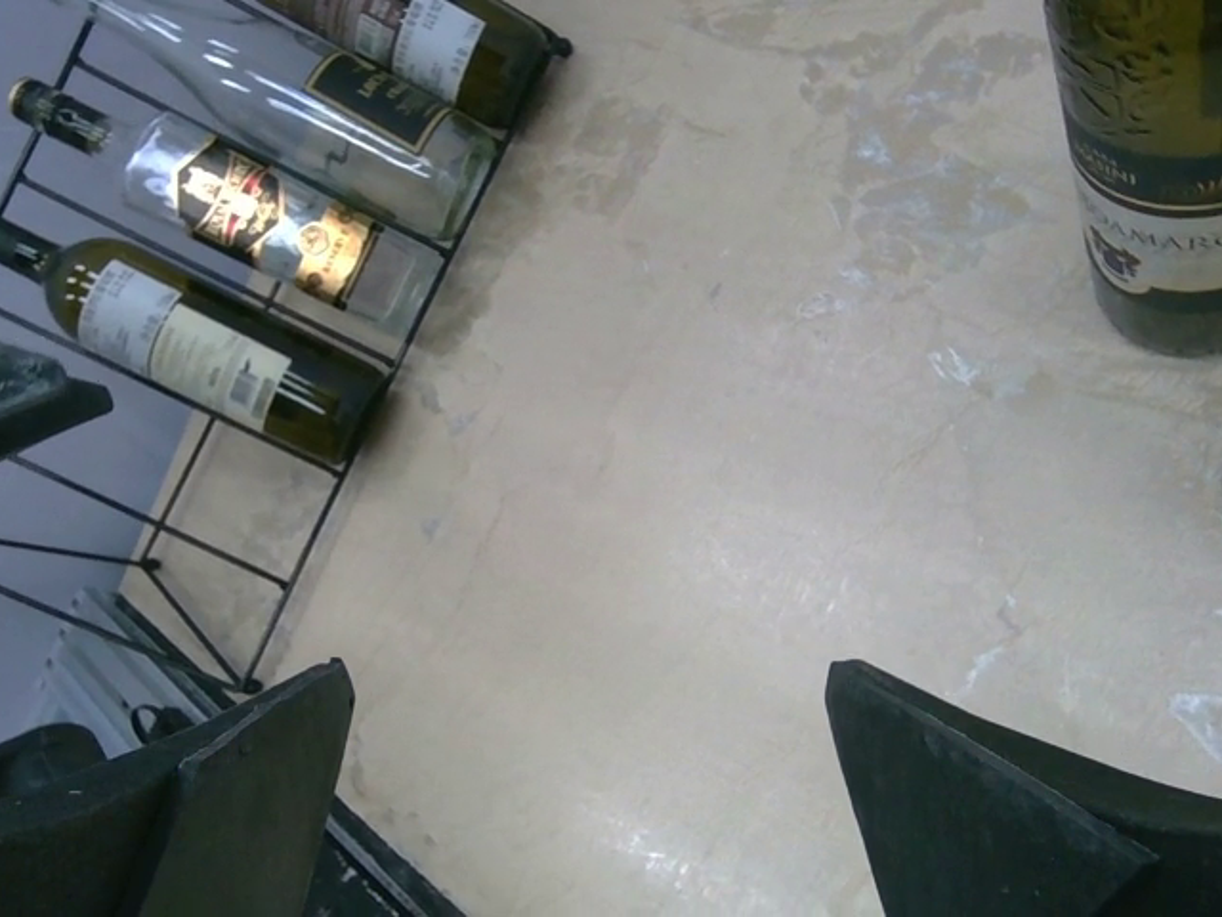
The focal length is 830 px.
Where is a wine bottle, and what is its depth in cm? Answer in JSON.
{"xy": [201, 182], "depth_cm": 51.2}
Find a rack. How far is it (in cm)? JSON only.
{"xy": [54, 195], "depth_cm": 54.5}
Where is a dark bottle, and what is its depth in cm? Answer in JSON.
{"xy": [459, 46], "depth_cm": 52.5}
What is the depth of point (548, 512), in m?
0.49
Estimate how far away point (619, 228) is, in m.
0.52
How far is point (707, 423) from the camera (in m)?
0.45
